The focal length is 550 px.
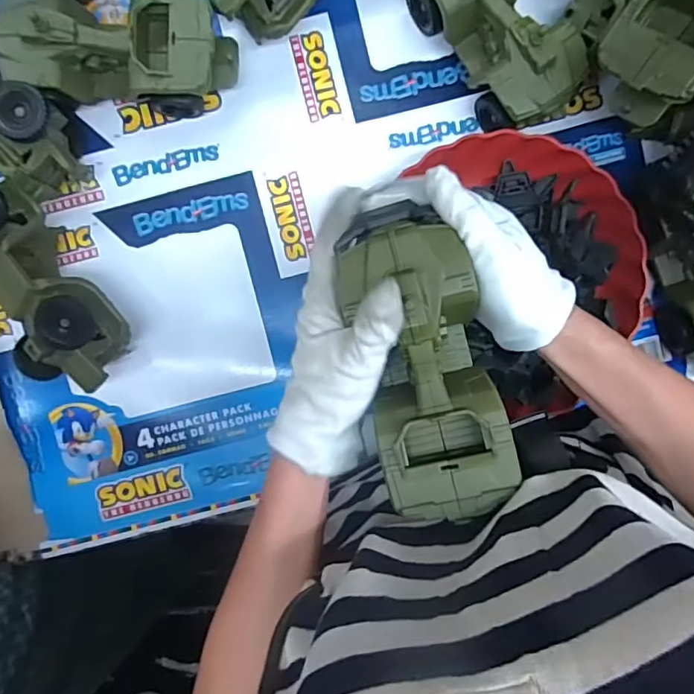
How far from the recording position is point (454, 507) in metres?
0.326

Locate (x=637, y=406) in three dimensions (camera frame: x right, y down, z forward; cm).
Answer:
(17.6, 3.7, 33.9)

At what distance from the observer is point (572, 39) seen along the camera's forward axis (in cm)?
45.1

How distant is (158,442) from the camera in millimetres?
527

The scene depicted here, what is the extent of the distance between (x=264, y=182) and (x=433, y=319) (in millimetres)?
268

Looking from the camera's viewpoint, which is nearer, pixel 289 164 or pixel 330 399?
pixel 330 399

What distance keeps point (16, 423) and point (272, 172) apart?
34.0 centimetres

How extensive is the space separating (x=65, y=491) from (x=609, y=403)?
48.2 centimetres

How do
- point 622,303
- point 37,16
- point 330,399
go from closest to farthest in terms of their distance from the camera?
1. point 330,399
2. point 37,16
3. point 622,303

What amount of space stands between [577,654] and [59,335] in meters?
0.412

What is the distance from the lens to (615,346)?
34.5 cm

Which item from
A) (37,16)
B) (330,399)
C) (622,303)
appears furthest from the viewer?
(622,303)

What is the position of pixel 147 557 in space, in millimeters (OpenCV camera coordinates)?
(-336, 354, 912)

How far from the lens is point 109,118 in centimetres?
50.8

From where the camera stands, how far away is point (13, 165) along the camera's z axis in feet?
1.451

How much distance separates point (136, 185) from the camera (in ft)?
1.685

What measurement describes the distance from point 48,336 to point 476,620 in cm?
37.4

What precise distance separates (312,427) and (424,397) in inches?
2.79

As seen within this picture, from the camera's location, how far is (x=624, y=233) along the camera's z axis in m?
0.489

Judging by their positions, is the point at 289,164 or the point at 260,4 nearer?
the point at 260,4

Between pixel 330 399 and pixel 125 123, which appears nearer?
pixel 330 399

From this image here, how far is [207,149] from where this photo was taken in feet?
1.678

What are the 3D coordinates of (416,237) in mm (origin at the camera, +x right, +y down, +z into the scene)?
(40, -64, 328)
